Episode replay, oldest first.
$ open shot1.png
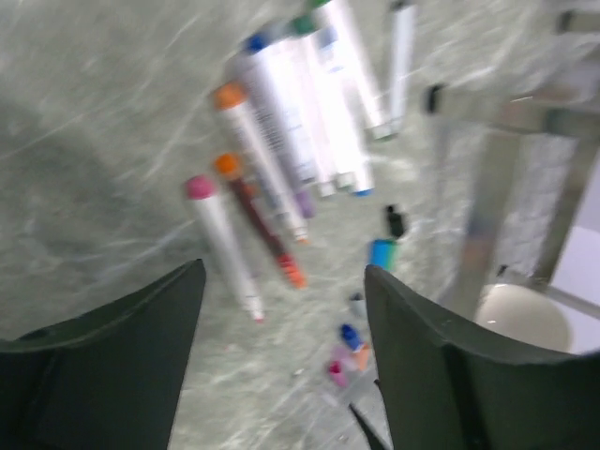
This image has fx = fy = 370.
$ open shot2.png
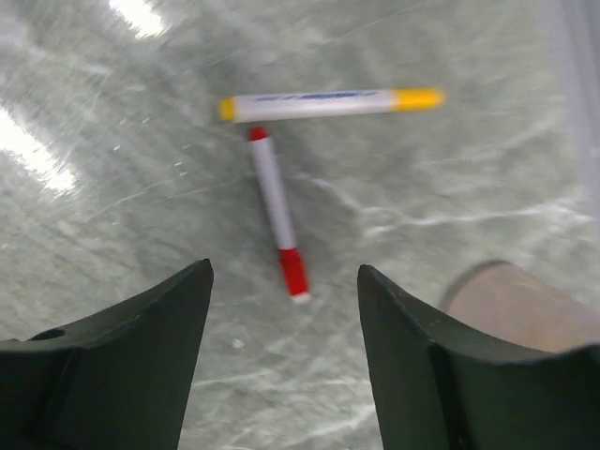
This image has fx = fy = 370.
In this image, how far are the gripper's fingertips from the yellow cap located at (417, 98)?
approximately 5.0 in

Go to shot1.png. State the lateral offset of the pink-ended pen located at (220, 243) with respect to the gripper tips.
1.5 in to the left

